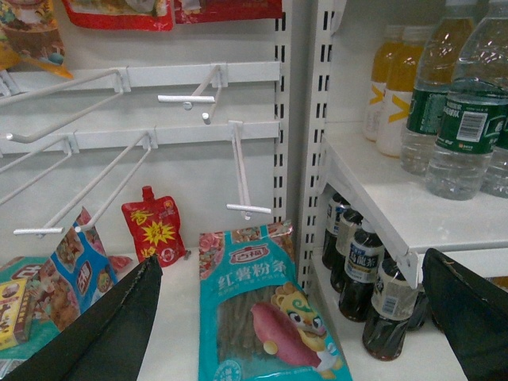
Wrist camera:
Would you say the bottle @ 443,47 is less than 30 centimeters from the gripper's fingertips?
no
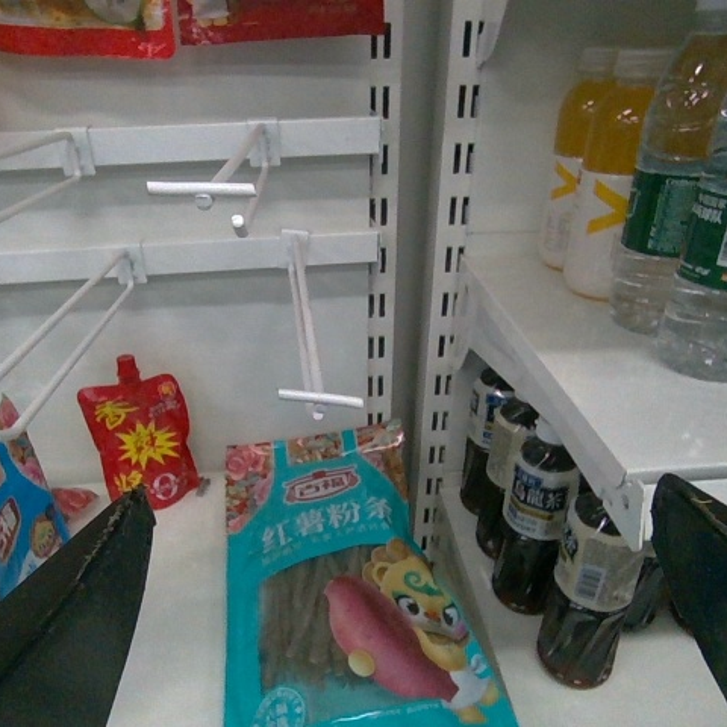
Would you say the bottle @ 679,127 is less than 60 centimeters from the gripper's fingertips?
yes
